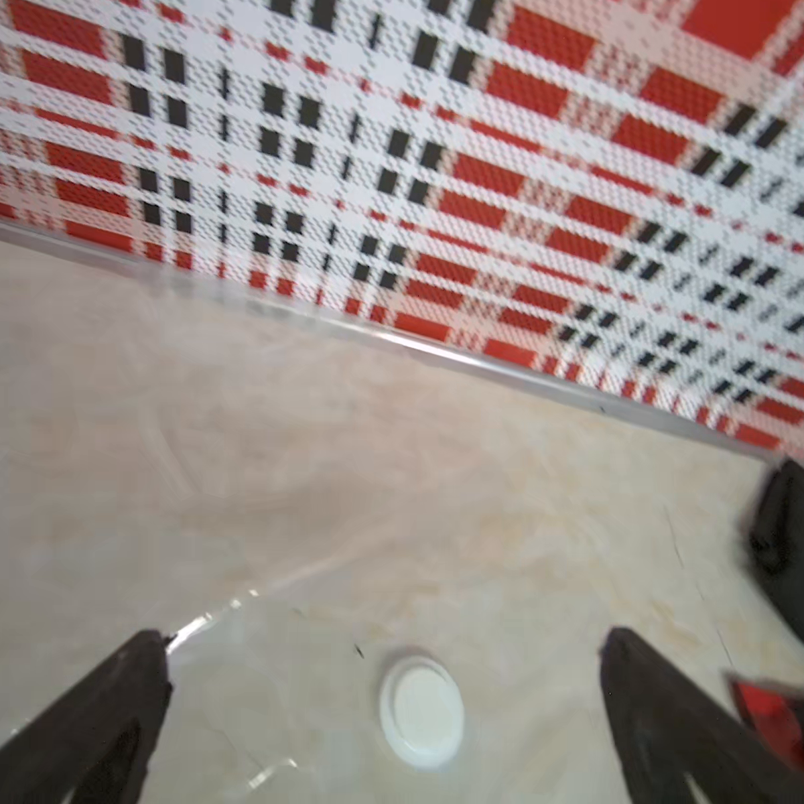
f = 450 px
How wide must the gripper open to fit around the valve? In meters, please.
Roughly 0.058 m.
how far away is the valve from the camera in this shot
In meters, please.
Roughly 0.285 m.
